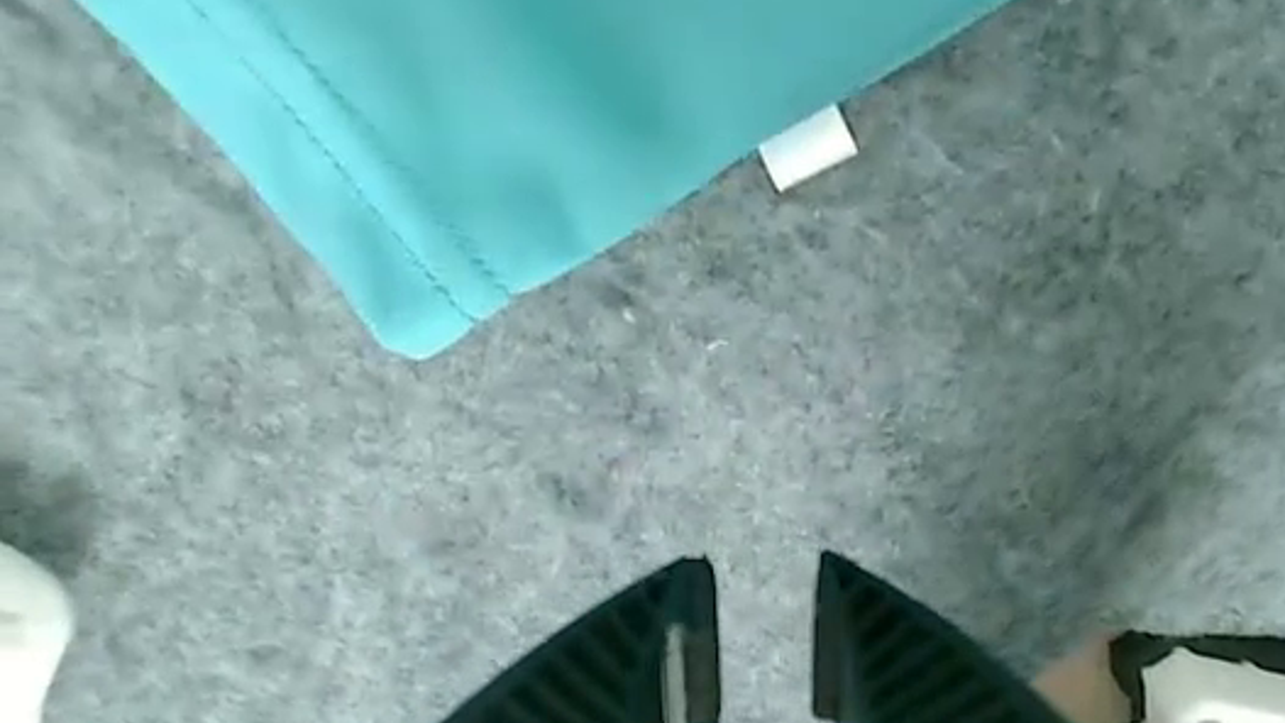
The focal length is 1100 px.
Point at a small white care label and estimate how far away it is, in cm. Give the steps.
Location: (812, 145)
Opposite edges: (769, 168), (849, 127)
Apparent size = √((849 − 769)² + (168 − 127)²) = 90 px
Actual size ≈ 1.4 cm
Depth = focal length × actual size ÷ apparent size = 1100 × 1.4 ÷ 90 = 17.1 cm
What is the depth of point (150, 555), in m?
0.196
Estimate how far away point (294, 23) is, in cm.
15.7
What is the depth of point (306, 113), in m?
0.162
